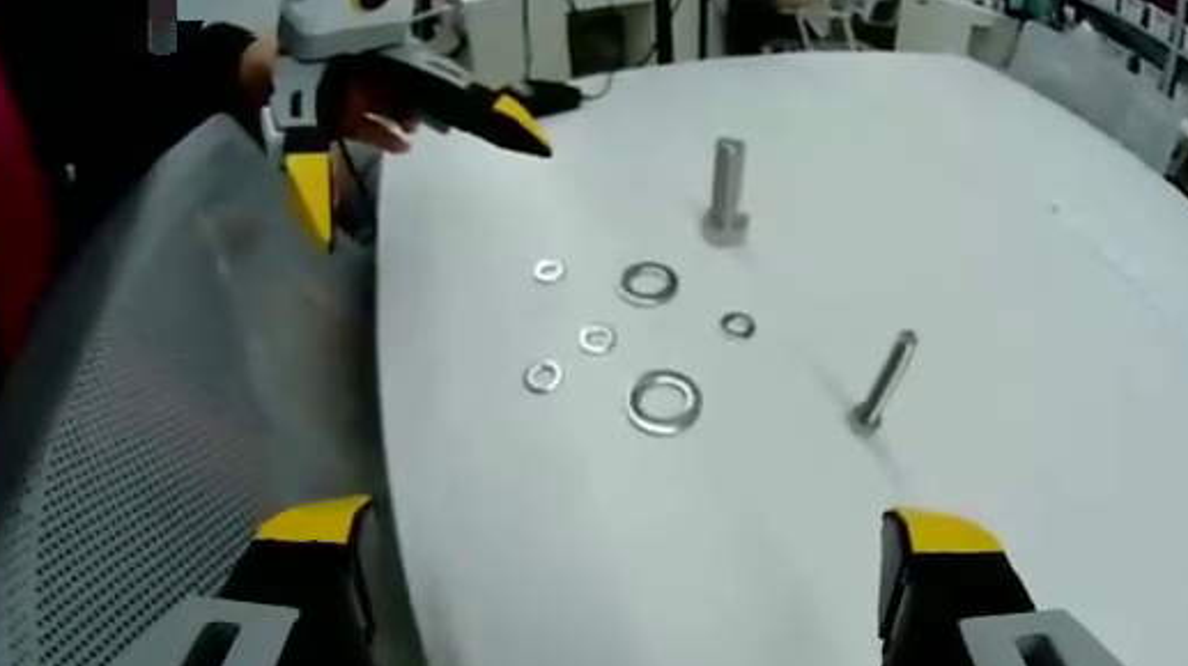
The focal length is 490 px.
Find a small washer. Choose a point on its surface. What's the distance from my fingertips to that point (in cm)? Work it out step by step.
Where the fingertips would meet: at (625, 524), depth ≈ 12.5 cm
Small washer: at (656, 382), depth ≈ 23.3 cm
Forward = object depth - fingertip depth = 23.3 - 12.5 = 10.8 cm
Right of the fingertips ≈ 1.8 cm
Down from the fingertips ≈ -2.3 cm
Distance = √(forward² + right² + down²) = √(10.8² + 1.8² + (-2.3)²) = 11.2 cm
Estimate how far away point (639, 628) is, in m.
0.149
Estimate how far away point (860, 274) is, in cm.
27.9
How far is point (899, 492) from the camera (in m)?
0.175
